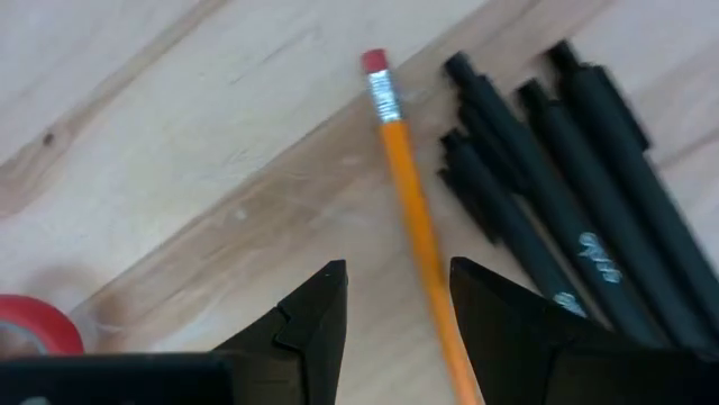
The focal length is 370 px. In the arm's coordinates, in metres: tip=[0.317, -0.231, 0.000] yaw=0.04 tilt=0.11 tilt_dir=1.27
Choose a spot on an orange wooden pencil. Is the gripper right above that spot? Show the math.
Orange wooden pencil: at (416, 214)
Where the gripper would land: (393, 262)
Error right in the image ≈ 0.006 m
Error up in the image ≈ 0.016 m
Image right, in the arm's axes = (cos(yaw), sin(yaw)) = (cos(0.04), sin(0.04)) = (0.999, 0.040)
Image up, in the arm's axes = (-sin(yaw), cos(yaw)) = (-0.040, 0.999)
Move = error right · image right + error up · image up = 0.006 · (0.999, 0.040) + 0.016 · (-0.040, 0.999) = (0.005, 0.016) m
Target = tip + move = (0.317, -0.231) + (0.005, 0.016) = (0.322, -0.215) m
Distance to move = √(0.005² + 0.016²) = 0.017 m
Lined up (within 0.02 m)? 0.017 < 0.02, so yes
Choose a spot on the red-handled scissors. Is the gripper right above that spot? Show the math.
Red-handled scissors: at (41, 326)
Where the gripper would land: (393, 262)
Error right in the image ≈ -0.105 m
Error up in the image ≈ -0.014 m
Image right, in the arm's axes = (cos(yaw), sin(yaw)) = (cos(0.04), sin(0.04)) = (0.999, 0.040)
Image up, in the arm's axes = (-sin(yaw), cos(yaw)) = (-0.040, 0.999)
Move = error right · image right + error up · image up = -0.105 · (0.999, 0.040) + (-0.014) · (-0.040, 0.999) = (-0.104, -0.018) m
Target = tip + move = (0.317, -0.231) + (-0.104, -0.018) = (0.213, -0.249) m
Distance to move = √((-0.104)² + (-0.018)²) = 0.106 m
Lined up (within 0.02 m)? 0.106 ≥ 0.02, so no
